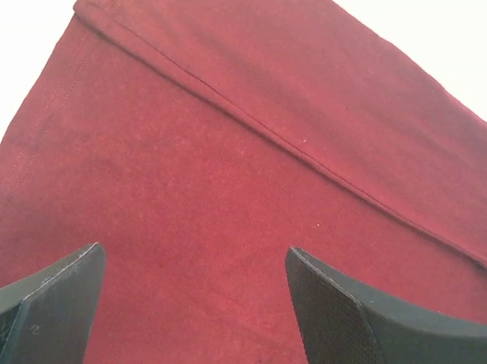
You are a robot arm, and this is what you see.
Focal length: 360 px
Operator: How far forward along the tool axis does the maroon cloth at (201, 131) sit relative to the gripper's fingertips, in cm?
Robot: 12.0
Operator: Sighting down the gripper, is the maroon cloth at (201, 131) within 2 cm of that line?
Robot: Nope
